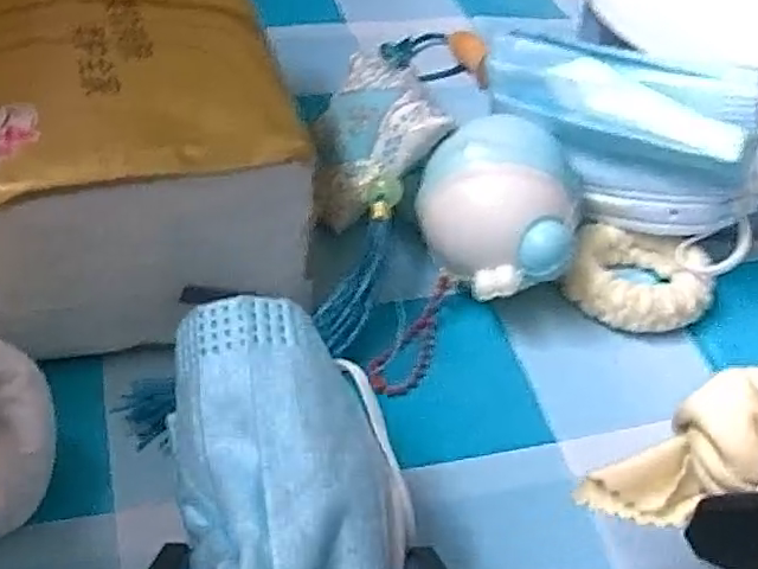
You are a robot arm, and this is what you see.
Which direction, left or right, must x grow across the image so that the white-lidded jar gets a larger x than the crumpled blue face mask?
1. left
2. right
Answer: 2
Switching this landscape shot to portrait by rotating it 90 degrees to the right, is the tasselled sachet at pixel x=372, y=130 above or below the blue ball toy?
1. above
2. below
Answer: 1
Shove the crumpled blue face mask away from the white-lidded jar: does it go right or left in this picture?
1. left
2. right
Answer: 1
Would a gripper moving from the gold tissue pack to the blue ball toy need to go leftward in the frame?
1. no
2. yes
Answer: 1
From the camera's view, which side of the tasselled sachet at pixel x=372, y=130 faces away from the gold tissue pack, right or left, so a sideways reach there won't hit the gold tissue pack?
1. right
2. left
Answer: 1
